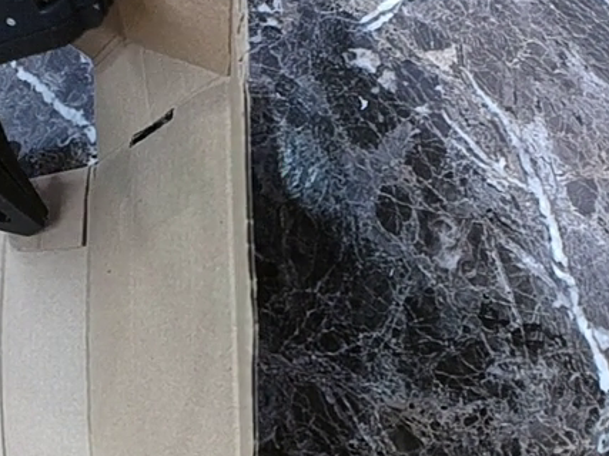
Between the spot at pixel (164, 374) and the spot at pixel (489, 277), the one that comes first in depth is the spot at pixel (164, 374).
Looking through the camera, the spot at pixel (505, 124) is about 19.6 cm away.
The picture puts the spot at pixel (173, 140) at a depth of 16.8 cm.
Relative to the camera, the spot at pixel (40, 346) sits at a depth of 18.4 cm.
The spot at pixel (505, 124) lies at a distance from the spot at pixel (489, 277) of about 6.6 cm.
